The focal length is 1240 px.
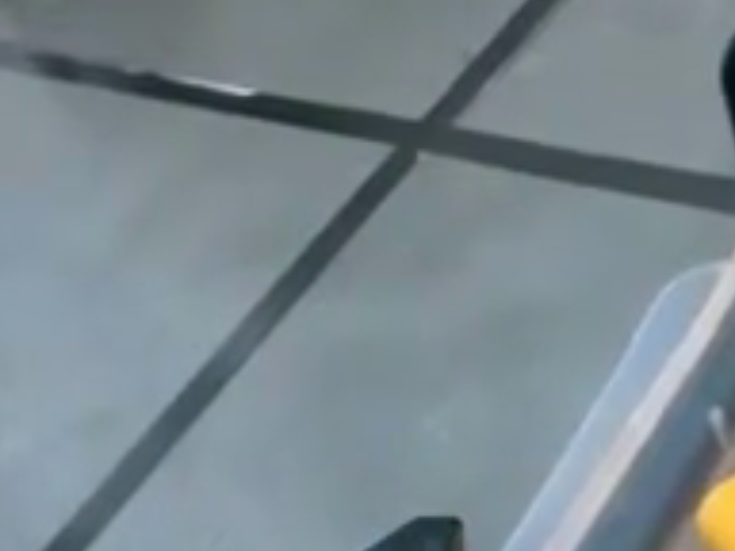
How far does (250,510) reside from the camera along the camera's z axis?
1.853m

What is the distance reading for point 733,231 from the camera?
1806mm

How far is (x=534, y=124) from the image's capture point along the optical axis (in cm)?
222.0

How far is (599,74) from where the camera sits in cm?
224.4

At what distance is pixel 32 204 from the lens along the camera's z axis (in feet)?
9.127

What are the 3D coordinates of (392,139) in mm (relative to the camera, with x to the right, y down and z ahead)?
(56, -253, 2388)

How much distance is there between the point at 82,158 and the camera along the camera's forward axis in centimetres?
284.5

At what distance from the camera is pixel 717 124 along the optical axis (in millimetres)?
1993

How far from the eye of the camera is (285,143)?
254.5 cm

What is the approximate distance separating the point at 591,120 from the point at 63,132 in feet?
4.352

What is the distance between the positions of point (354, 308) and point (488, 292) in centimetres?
24.6

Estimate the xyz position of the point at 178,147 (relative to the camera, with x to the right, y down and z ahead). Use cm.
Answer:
(-37.6, -26.1, 271.4)

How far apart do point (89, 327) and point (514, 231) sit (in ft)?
2.717

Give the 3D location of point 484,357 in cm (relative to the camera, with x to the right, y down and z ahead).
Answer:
(17.8, 12.4, 186.1)

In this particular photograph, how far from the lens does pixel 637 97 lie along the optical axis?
214.3cm
